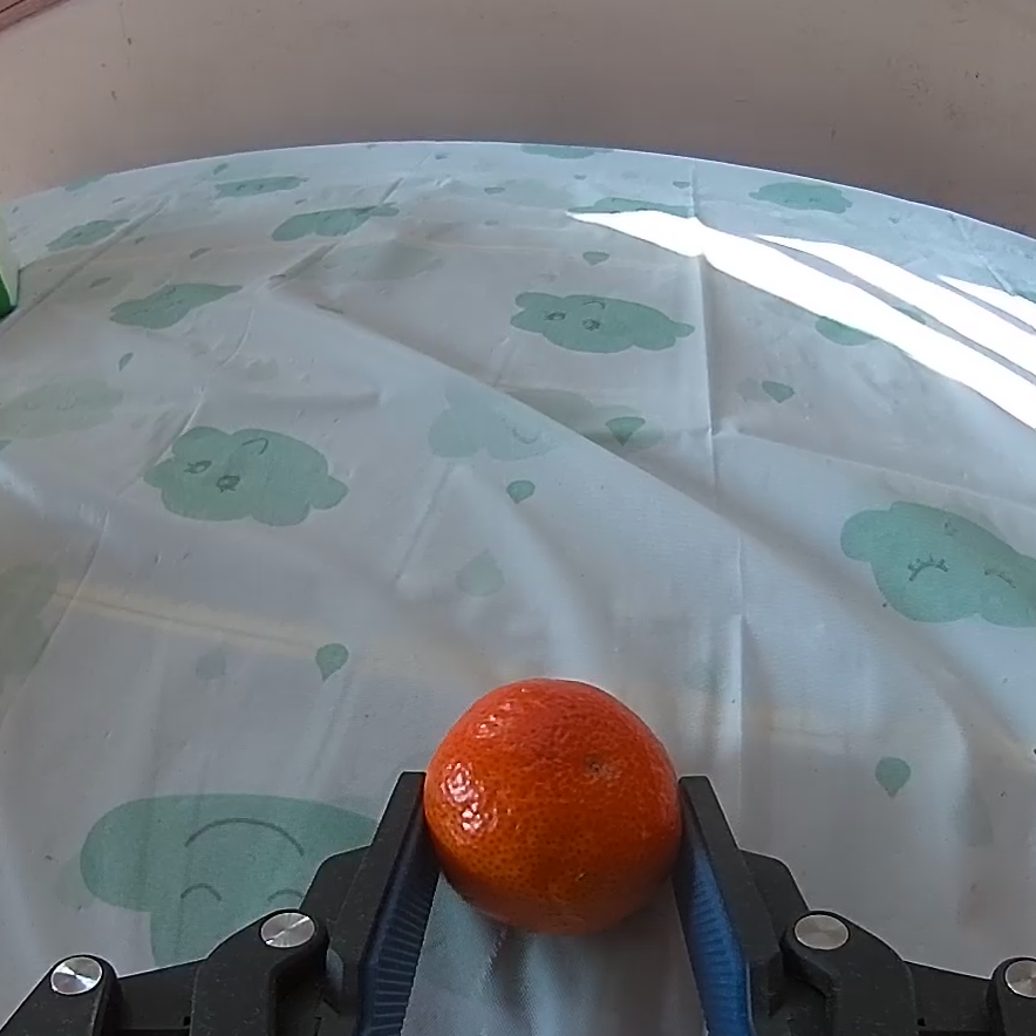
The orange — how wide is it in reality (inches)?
1.5
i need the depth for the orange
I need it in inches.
3.9
